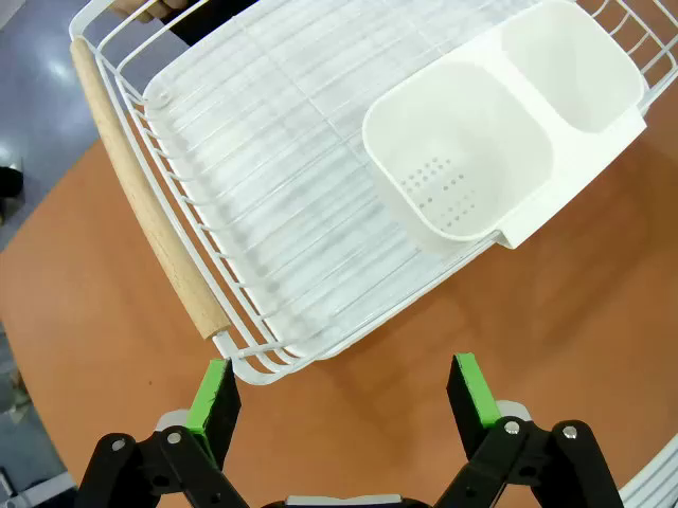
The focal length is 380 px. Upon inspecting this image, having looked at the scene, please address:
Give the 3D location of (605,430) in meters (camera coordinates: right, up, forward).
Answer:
(0.230, -0.147, 0.251)

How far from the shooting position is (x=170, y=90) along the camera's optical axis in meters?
0.33

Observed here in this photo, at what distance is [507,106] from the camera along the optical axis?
5.68 inches

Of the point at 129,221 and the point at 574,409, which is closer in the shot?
the point at 574,409

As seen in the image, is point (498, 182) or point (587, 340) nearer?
point (498, 182)

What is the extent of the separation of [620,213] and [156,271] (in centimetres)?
41.5

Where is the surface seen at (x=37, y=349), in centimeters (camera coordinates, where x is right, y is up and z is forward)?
(-34.2, -10.2, 33.4)

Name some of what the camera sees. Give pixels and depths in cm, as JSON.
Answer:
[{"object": "white two-cup drainer", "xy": [498, 139], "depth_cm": 14.6}]

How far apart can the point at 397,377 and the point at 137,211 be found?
8.42 inches

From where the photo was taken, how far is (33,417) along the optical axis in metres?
1.10

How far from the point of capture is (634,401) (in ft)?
0.82

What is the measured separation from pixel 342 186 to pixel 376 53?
132mm

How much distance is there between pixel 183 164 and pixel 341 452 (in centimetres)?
28.1

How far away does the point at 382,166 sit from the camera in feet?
0.48

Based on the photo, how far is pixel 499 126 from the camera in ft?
0.48

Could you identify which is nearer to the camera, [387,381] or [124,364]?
[387,381]

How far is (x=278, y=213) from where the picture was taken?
30.6 cm

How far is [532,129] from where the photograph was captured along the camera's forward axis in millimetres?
142
